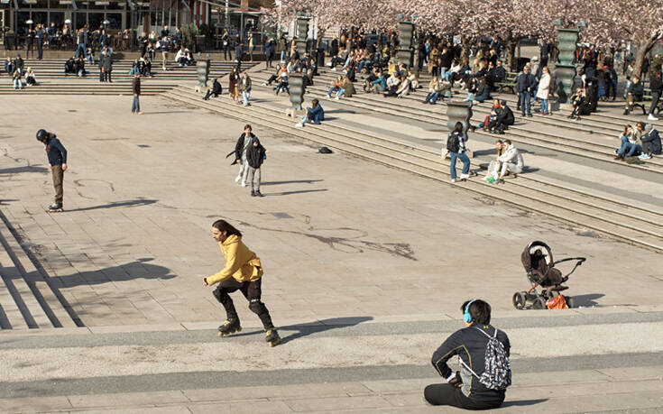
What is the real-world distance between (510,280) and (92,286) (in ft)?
22.2

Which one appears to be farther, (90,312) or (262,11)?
(262,11)

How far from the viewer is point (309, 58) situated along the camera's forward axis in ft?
157

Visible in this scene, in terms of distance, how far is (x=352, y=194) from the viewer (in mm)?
23484

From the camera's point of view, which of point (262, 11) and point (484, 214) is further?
point (262, 11)

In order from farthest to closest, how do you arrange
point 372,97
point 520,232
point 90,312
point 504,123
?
1. point 372,97
2. point 504,123
3. point 520,232
4. point 90,312

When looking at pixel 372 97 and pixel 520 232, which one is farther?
pixel 372 97

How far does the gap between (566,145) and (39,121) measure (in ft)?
60.3

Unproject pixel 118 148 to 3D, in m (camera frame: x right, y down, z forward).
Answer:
(-6.36, -1.75, 29.34)

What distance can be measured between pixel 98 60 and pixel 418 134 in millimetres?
25688

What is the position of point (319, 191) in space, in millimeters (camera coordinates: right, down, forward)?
(-282, -369, 23625)

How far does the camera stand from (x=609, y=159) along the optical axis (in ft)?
89.5

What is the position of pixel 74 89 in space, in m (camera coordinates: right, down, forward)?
(-11.95, -5.45, 45.62)

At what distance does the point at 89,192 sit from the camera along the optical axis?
2248 centimetres

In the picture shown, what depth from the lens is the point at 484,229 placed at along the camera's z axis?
66.7 ft

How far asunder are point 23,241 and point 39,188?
5.28 m

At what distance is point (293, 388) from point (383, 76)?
3392cm

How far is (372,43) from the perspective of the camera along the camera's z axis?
5975cm

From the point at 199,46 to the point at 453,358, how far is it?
47576mm

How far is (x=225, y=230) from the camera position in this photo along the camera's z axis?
10273mm

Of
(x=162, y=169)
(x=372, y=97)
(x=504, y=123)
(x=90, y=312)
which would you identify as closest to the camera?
(x=90, y=312)

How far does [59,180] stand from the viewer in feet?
66.2

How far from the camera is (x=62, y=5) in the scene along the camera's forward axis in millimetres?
56594
